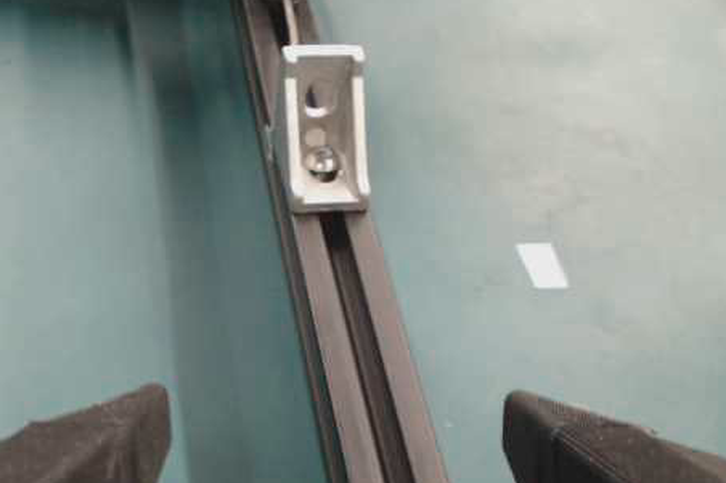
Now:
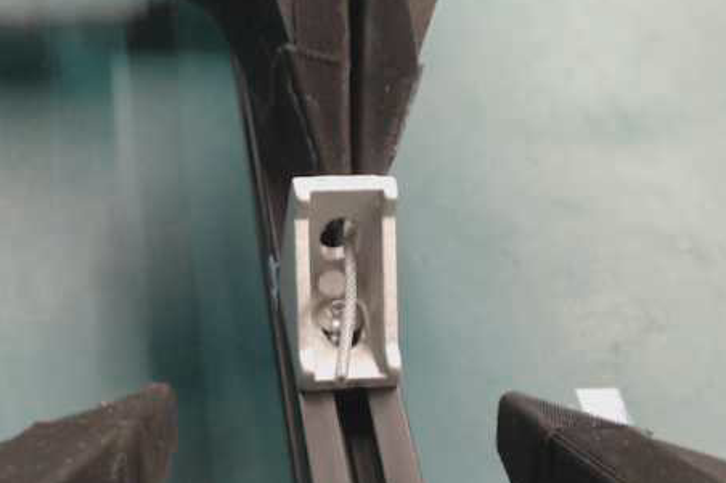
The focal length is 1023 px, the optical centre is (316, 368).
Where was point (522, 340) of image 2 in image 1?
[473, 209]
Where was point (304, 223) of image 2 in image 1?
[292, 81]
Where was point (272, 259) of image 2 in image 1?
[266, 127]
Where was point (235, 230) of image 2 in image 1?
[235, 128]
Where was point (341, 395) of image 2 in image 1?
[324, 217]
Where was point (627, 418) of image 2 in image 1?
[558, 264]
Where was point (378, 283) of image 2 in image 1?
[351, 128]
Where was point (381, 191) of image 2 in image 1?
[351, 56]
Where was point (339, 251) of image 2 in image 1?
[320, 111]
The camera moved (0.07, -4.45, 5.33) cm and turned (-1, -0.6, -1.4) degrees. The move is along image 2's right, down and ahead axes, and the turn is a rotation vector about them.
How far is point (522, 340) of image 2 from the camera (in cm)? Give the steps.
Match in image 1: (473, 209)
Lens distortion: small
Corrected for the turn = (473, 209) rotated by (1, 0.6, 1.4) degrees = (489, 194)
Disparity in y = 194 - 340 = -146 px
Pixels from centre = 194 - 368 = -174 px
Depth = (focal length * move down - pixels from centre * move ahead) / disparity = (1023 * (-4.45) - (-174) * 5.33) / (-146) = (-4552.35 - (-927.42)) / (-146) = -3624.93 / (-146) = 24.8 cm
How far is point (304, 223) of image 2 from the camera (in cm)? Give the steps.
Match in image 1: (292, 81)
Lens distortion: small
Corrected for the turn = (292, 81) rotated by (1, 0.6, 1.4) degrees = (310, 61)
Disparity in y = 61 - 223 = -162 px
Pixels from centre = 61 - 368 = -307 px
Depth = (focal length * move down - pixels from centre * move ahead) / disparity = (1023 * (-4.45) - (-307) * 5.33) / (-162) = (-4552.35 - (-1636.31)) / (-162) = -2916.04 / (-162) = 18.0 cm
